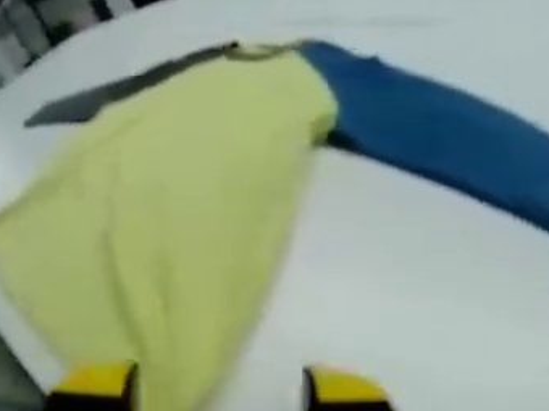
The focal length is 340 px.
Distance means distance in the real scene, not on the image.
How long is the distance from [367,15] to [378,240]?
1.432 ft

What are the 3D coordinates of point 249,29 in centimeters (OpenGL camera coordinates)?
(-3.3, 30.7, -53.4)

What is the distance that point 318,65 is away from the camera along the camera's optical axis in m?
0.356

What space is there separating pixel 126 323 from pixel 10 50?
6.185 meters

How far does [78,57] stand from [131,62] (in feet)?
1.573

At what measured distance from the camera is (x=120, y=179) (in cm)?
28.7

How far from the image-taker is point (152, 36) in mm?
719

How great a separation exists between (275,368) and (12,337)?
204 millimetres

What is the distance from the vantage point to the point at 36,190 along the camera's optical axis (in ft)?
1.071

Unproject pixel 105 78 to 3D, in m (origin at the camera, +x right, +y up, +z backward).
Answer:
(-0.320, 0.254, -0.567)

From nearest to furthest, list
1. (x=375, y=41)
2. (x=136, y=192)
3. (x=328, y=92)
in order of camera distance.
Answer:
(x=136, y=192)
(x=328, y=92)
(x=375, y=41)

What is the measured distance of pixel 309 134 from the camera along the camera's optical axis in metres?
0.257

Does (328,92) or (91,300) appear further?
(328,92)

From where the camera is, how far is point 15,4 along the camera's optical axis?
363.3 cm

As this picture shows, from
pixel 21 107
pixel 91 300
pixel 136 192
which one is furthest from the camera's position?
pixel 21 107

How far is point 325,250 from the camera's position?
194 mm

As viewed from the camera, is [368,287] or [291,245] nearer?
[368,287]

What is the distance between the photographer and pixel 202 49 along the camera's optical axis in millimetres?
518

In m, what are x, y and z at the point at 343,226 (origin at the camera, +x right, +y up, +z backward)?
(0.042, -0.013, -0.203)

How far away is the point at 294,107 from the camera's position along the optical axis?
11.80 inches

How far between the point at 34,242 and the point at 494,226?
1.216 feet

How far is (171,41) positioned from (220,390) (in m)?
0.669

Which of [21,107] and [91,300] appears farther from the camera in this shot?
[21,107]
